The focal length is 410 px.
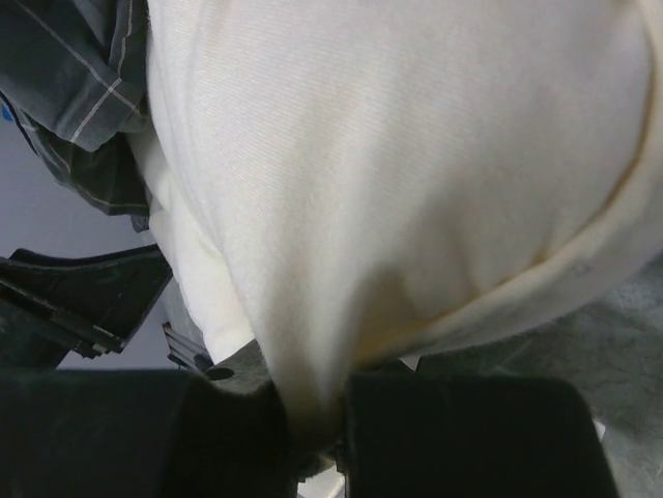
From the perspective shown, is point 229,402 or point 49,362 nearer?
point 229,402

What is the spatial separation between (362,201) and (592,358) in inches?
5.43

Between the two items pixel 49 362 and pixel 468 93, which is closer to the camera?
pixel 468 93

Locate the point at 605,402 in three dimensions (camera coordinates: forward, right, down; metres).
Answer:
(0.164, 0.108, 0.063)

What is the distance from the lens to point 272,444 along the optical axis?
5.6 cm

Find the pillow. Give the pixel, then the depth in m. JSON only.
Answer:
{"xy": [394, 176], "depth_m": 0.081}

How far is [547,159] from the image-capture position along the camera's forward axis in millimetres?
80

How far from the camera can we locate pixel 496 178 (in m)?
0.081

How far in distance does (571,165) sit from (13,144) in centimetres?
83.5

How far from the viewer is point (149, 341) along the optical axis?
2.621ft

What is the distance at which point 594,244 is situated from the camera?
8.5cm

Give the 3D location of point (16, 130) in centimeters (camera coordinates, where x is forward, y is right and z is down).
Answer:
(66.1, -53.3, -19.2)

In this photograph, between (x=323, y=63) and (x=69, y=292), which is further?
(x=69, y=292)

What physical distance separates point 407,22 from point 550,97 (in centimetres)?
3.1

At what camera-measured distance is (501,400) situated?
0.032m

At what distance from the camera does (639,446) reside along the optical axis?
0.159m

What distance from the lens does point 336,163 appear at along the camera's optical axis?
84 mm

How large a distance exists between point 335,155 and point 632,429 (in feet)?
0.544
